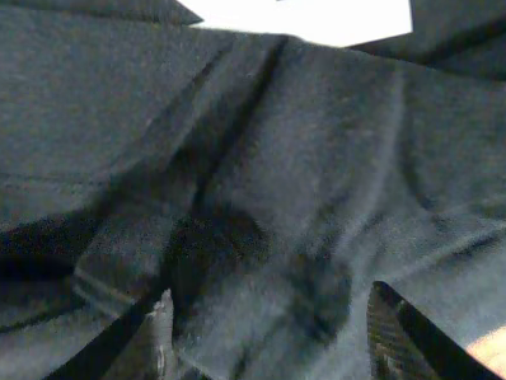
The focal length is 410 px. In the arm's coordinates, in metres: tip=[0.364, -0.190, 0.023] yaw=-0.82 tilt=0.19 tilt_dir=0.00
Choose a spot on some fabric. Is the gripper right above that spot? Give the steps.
Fabric: pixel (261, 170)
Spot straight below the gripper: (259, 243)
Offset right in the image ≈ 0.000 m
Offset up in the image ≈ 0.022 m
Image right, in the arm's axes = (cos(yaw), sin(yaw)) = (cos(-0.82), sin(-0.82)) = (0.682, -0.731)
Image up, in the arm's axes = (-sin(yaw), cos(yaw)) = (0.731, 0.682)
Move = offset right · image right + offset up · image up = 0.000 · (0.682, -0.731) + 0.022 · (0.731, 0.682) = (0.016, 0.015) m
Goal = tip + move = (0.364, -0.190) + (0.016, 0.015) = (0.380, -0.175) m
Distance to move = √(0.016² + 0.015²) = 0.022 m
Lined up (within 0.02 m)? 0.022 ≥ 0.02, so no
